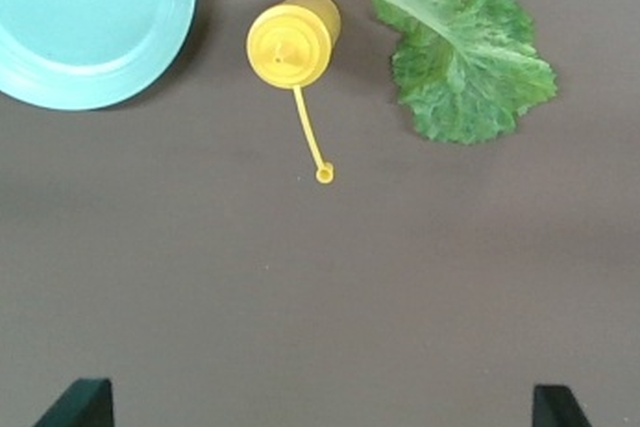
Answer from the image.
[request] If this photo were printed on thin paper and viewed through the back against a light, would the yellow bottle located at (x=295, y=34) appear to the right or left of the lettuce leaf?
[reply] right
[request] To slide the lettuce leaf toward the yellow bottle located at (x=295, y=34), which way do I push it, left or right, from the camera's view?
[reply] left
